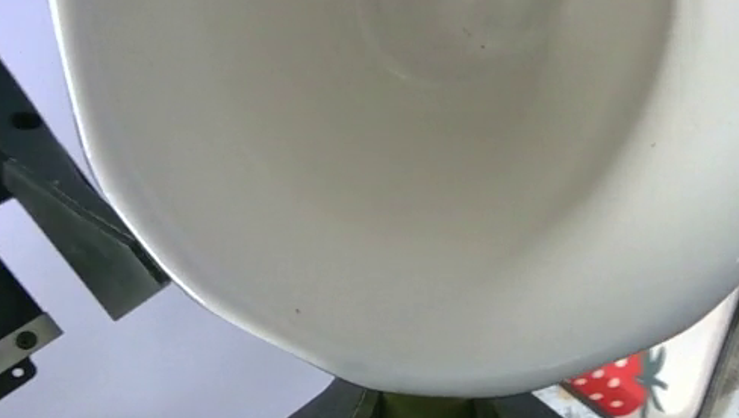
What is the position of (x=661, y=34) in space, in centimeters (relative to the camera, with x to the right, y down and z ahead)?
(4.2, -2.5, 9.4)

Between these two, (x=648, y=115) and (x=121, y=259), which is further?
(x=121, y=259)

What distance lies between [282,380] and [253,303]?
2.588ft

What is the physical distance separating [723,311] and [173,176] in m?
0.366

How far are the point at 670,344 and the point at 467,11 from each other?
0.347m

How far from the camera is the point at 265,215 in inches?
3.88

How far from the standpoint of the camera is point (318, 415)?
0.306 feet

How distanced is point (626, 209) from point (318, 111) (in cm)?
5.3

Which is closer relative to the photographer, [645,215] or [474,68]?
[645,215]

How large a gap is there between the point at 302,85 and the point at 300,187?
19mm

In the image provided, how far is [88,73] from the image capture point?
0.083m

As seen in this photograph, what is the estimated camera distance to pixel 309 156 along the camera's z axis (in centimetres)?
10.9

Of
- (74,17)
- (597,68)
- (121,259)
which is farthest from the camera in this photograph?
(121,259)

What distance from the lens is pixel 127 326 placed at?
2.430 ft

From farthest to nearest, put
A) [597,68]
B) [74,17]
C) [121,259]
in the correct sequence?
[121,259]
[597,68]
[74,17]

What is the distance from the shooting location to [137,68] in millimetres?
90

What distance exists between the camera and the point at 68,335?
72.0 cm

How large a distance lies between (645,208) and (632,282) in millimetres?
12

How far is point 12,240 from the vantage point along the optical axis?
2.181 feet

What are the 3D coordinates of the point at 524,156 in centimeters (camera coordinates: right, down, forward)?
(2.6, -0.9, 10.8)

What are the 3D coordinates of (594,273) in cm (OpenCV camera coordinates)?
(3.1, 0.9, 8.8)

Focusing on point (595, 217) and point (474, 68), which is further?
point (474, 68)

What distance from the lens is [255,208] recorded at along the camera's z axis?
98 millimetres
